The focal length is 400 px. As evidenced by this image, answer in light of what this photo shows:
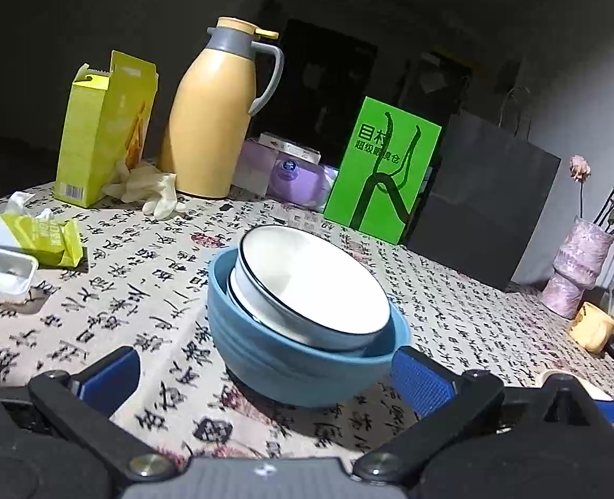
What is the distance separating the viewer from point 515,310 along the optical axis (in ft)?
2.448

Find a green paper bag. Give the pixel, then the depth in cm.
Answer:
(385, 168), 82.3 cm

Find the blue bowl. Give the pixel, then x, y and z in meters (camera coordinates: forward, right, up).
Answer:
(301,356), at (0.218, -0.003, -0.060)

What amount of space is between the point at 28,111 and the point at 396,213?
110.08 inches

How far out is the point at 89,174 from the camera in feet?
1.429

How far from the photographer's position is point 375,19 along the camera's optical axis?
11.721 feet

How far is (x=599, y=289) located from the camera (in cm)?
111.0

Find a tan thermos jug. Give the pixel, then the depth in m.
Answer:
(219, 112), 0.622 m

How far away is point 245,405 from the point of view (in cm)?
25.6

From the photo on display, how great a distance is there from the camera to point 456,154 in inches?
31.78

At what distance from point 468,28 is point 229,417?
165.72 inches

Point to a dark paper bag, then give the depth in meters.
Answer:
[480, 208], 0.816 meters

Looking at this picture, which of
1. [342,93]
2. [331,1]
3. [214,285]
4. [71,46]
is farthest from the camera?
[342,93]

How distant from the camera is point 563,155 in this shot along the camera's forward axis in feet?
5.211

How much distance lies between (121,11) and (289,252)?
3.114 metres

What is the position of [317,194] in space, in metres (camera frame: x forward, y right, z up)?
(0.870, 0.024, 0.122)

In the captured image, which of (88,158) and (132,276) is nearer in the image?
(132,276)

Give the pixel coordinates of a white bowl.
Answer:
(311, 289)

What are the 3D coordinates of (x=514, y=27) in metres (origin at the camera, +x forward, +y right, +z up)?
(2.324, 1.606, 1.644)

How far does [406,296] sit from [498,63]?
9.248 feet

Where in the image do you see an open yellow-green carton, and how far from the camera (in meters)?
(105, 128), 0.436 meters

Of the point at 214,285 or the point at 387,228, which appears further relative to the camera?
the point at 387,228

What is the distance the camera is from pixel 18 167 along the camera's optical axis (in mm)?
2062
